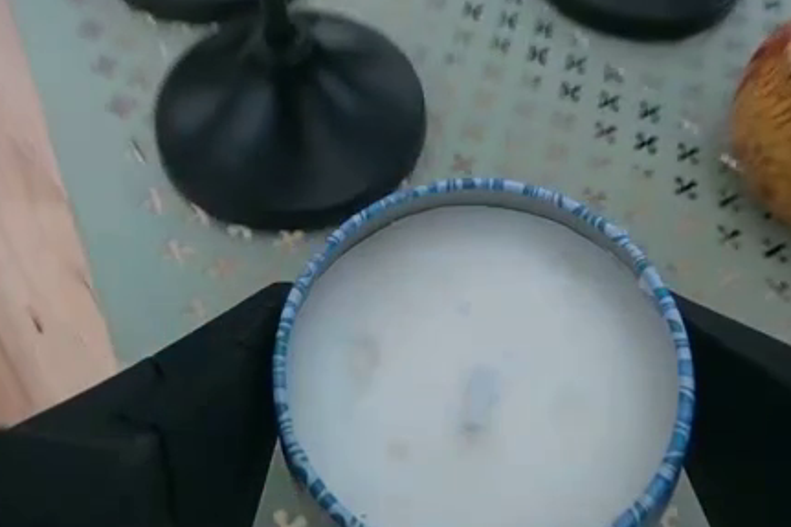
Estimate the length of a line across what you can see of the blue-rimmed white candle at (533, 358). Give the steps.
True size ≈ 6.0 cm
Edges: (274, 358), (690, 358)
Apparent size = 690 − 274 = 416 px
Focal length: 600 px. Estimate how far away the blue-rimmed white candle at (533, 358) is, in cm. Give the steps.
Distance from the camera = focal length × true size / apparent size = 600 × 6.0 / 416 = 8.7 cm
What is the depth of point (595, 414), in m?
0.087
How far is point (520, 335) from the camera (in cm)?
9.3
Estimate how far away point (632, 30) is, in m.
0.175
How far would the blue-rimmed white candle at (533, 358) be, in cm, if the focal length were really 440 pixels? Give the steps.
Distance from the camera = focal length × true size / apparent size = 440 × 6.0 / 416 = 6.3 cm
